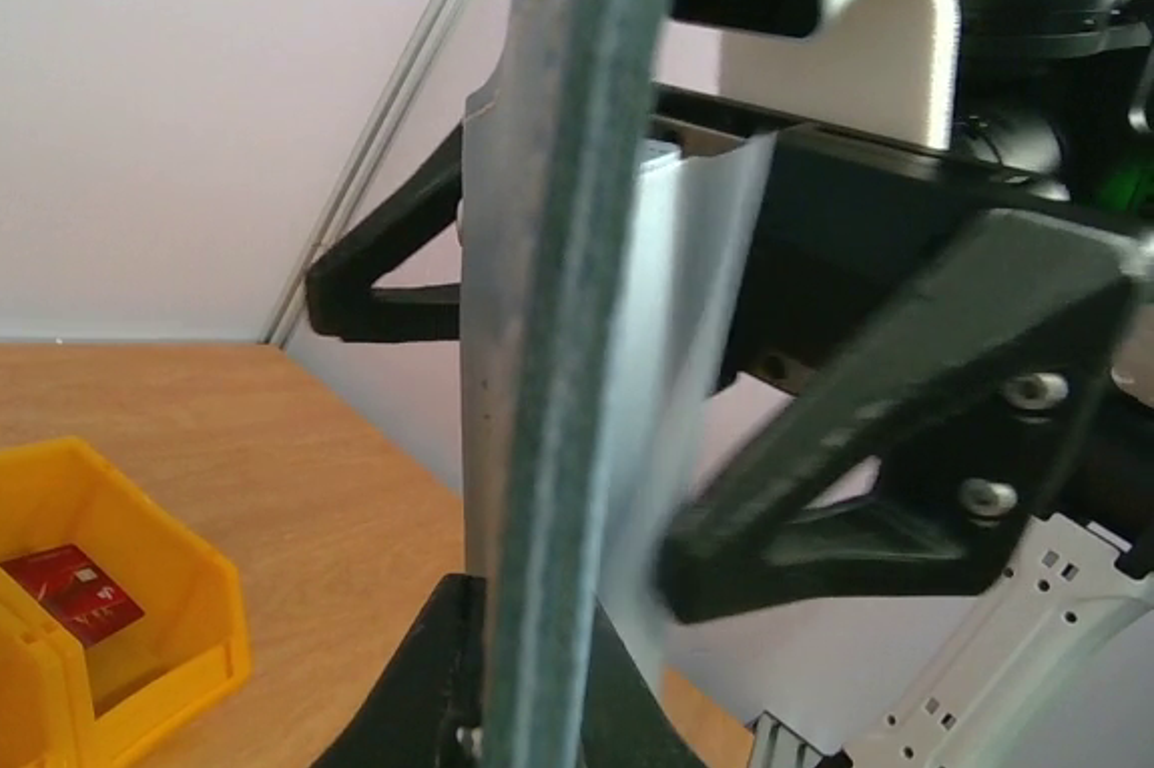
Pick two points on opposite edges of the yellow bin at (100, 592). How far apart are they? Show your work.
Actual size ≈ 18.0 cm
Edges: (6, 450), (186, 720)
Size in pixels = sqrt((186 - 6)^2 + (720 - 450)^2) = 324 px
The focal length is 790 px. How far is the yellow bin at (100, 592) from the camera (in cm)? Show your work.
Depth = focal length * actual size / size in pixels = 790 * 18.0 / 324 = 43.9 cm
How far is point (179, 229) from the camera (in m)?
0.825
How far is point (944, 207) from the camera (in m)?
0.128
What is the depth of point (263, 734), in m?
0.459
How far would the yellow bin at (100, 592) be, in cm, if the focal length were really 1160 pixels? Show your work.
Depth = focal length * actual size / size in pixels = 1160 * 18.0 / 324 = 64.4 cm
